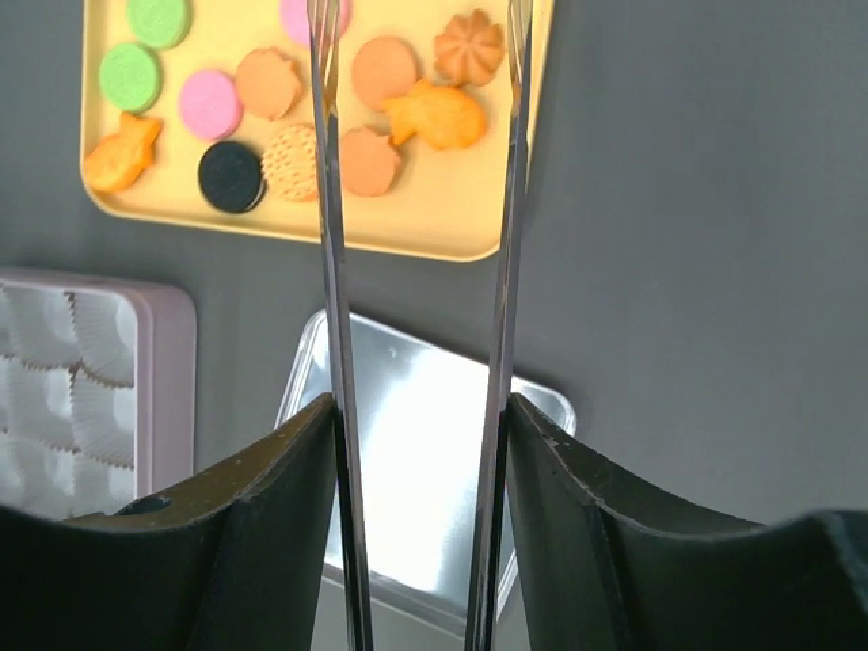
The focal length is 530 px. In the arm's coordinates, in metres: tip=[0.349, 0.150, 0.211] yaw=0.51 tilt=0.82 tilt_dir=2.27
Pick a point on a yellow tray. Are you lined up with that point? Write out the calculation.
Yellow tray: pixel (441, 213)
Where the gripper would land if it went straight down: (485, 340)
Gap right in the picture ≈ -0.028 m
Gap up in the picture ≈ 0.079 m
Picture right, in the arm's axes = (cos(yaw), sin(yaw)) = (cos(0.51), sin(0.51)) = (0.873, 0.488)
Picture up, in the arm's axes = (-sin(yaw), cos(yaw)) = (-0.488, 0.873)
Move = gap right × picture right + gap up × picture up = -0.028 × (0.873, 0.488) + 0.079 × (-0.488, 0.873) = (-0.063, 0.055) m
Target = tip + move = (0.349, 0.150) + (-0.063, 0.055) = (0.286, 0.205) m
Length of the move = √((-0.063)² + 0.055²) = 0.084 m
Lined up (within 0.02 m)? 0.084 ≥ 0.02, so no
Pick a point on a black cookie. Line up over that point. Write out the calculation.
Black cookie: pixel (231, 170)
Where the gripper would land if it went straight down: (485, 340)
Gap right in the picture ≈ -0.165 m
Gap up in the picture ≈ 0.108 m
Picture right, in the arm's axes = (cos(yaw), sin(yaw)) = (cos(0.51), sin(0.51)) = (0.873, 0.488)
Picture up, in the arm's axes = (-sin(yaw), cos(yaw)) = (-0.488, 0.873)
Move = gap right × picture right + gap up × picture up = -0.165 × (0.873, 0.488) + 0.108 × (-0.488, 0.873) = (-0.197, 0.014) m
Target = tip + move = (0.349, 0.150) + (-0.197, 0.014) = (0.152, 0.164) m
Length of the move = √((-0.197)² + 0.014²) = 0.197 m
Lined up already (within 0.02 m)? 0.197 ≥ 0.02, so no
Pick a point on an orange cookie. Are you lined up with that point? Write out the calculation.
Orange cookie: pixel (269, 87)
Where the gripper would land if it went straight down: (485, 340)
Gap right in the picture ≈ -0.136 m
Gap up in the picture ≈ 0.158 m
Picture right, in the arm's axes = (cos(yaw), sin(yaw)) = (cos(0.51), sin(0.51)) = (0.873, 0.488)
Picture up, in the arm's axes = (-sin(yaw), cos(yaw)) = (-0.488, 0.873)
Move = gap right × picture right + gap up × picture up = -0.136 × (0.873, 0.488) + 0.158 × (-0.488, 0.873) = (-0.196, 0.072) m
Target = tip + move = (0.349, 0.150) + (-0.196, 0.072) = (0.153, 0.222) m
Length of the move = √((-0.196)² + 0.072²) = 0.209 m
Lined up (within 0.02 m)? 0.209 ≥ 0.02, so no
